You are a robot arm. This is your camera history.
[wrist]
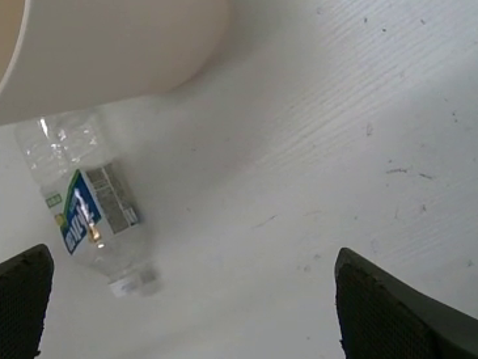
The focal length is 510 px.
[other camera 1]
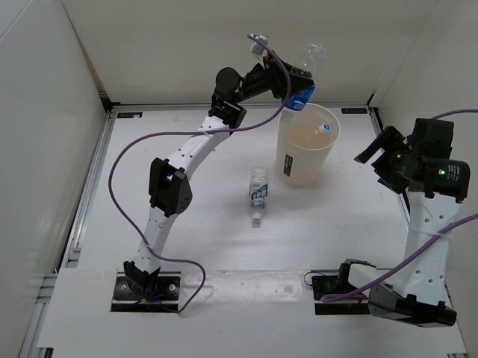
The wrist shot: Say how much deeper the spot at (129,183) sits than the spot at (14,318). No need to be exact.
16 inches.
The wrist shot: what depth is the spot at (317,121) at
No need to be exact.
17 inches.
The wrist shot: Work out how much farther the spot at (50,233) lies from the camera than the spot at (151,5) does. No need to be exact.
10 inches.
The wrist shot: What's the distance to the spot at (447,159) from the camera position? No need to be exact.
16 inches.
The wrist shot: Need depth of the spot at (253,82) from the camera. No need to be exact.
18 inches.
